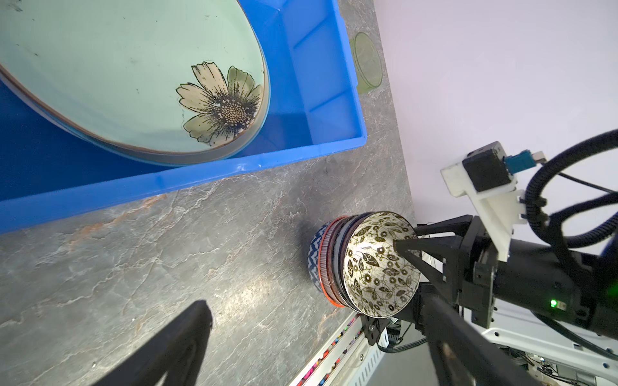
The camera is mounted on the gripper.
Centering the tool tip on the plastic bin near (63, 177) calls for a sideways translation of 18.9 centimetres to the left.
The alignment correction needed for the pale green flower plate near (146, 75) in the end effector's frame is 13.8 centimetres to the left and 8.6 centimetres up.
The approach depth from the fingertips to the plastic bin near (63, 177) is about 9.4 centimetres.
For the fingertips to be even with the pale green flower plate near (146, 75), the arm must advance 14.6 centimetres.
